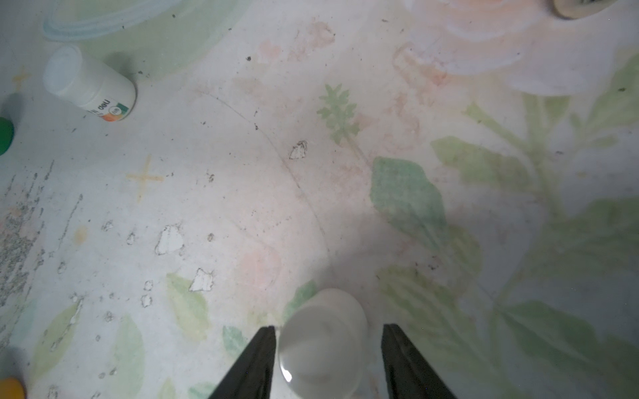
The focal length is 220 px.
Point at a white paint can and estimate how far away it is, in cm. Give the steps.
Location: (78, 78)
Endpoints: (79, 106), (101, 62)
Apparent size = √((101 - 79)² + (106 - 62)²) = 49 px
Real size ≈ 3.1 cm
Distance from the camera = focal length × real size / apparent size = 220 × 3.1 / 49 = 13.9 cm
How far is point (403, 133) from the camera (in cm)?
12.2
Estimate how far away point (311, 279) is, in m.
0.120
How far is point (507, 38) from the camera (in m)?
0.118
